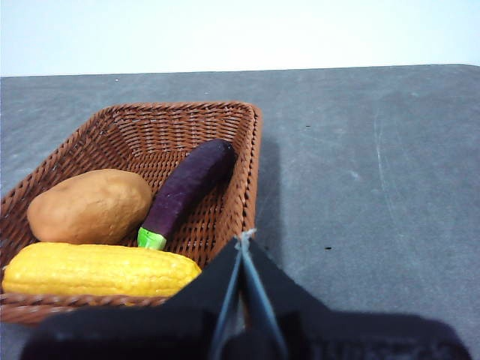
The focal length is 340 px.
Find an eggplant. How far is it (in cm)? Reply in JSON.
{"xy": [208, 164], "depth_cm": 32.8}
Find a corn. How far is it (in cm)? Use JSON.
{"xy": [46, 268], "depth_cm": 21.5}
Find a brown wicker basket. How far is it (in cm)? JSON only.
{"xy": [144, 138], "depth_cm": 41.4}
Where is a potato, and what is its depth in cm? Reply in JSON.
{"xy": [95, 206], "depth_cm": 25.1}
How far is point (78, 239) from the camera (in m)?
0.247
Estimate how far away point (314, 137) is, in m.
0.455
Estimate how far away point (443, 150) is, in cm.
41.0
